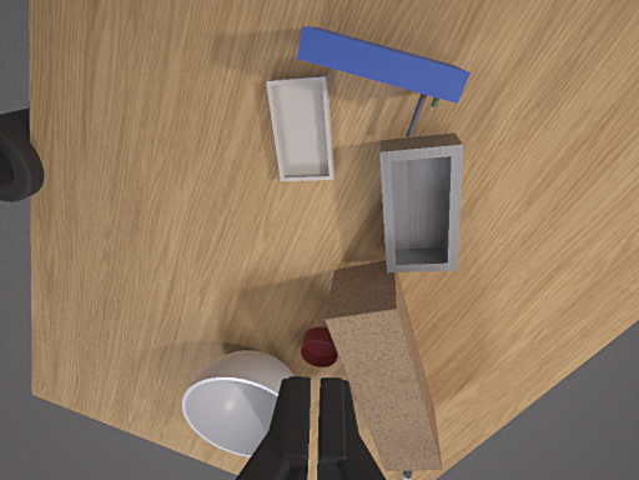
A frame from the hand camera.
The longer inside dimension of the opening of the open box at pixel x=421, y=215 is 0.10 meters.
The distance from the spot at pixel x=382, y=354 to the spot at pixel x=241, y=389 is 0.27 meters.
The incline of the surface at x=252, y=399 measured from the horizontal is 45°.
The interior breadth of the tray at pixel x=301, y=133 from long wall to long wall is 0.05 meters.
